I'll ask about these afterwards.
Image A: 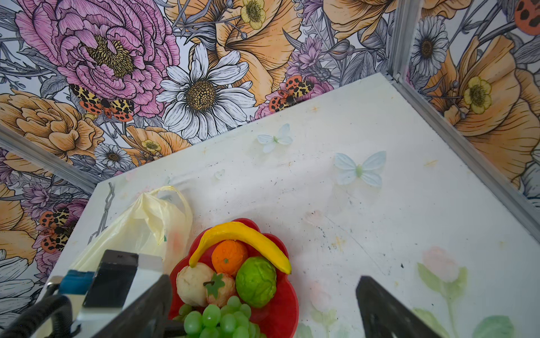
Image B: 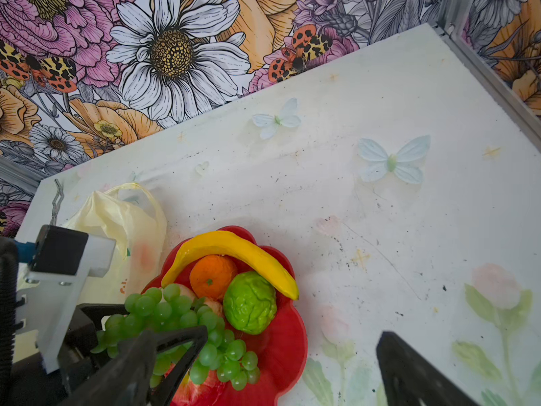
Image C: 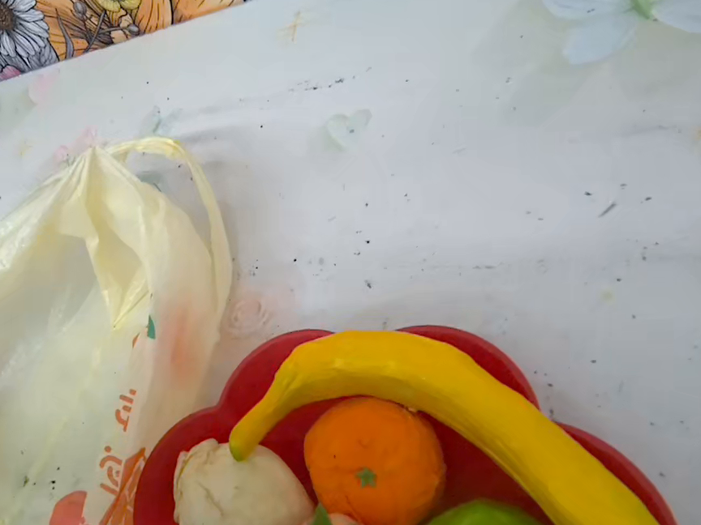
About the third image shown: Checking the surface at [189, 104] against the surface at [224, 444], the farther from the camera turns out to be the surface at [189, 104].
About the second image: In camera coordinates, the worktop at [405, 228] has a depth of 314 millimeters.
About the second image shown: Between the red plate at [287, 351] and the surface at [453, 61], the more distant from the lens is the surface at [453, 61].
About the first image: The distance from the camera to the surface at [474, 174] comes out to 329 millimeters.
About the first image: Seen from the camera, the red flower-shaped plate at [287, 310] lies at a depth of 285 millimeters.
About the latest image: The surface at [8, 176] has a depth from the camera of 557 millimeters.
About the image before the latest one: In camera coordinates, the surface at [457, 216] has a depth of 301 millimeters.
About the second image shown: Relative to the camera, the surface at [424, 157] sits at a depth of 353 millimeters.
